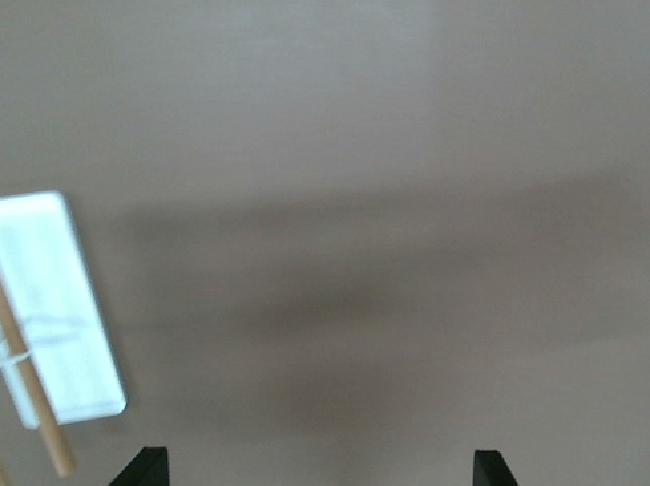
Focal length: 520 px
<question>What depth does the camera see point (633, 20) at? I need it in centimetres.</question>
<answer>47.9 centimetres from the camera.</answer>
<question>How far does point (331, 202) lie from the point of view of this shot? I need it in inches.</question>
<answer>20.2 inches.</answer>
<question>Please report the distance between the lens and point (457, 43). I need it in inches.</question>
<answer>About 18.8 inches.</answer>
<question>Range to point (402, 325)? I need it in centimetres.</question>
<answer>Looks like 55.0 centimetres.</answer>
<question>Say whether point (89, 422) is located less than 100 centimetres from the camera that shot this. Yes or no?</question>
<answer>Yes.</answer>
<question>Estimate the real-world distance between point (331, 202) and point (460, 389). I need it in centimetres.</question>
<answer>Roughly 26.3 centimetres.</answer>
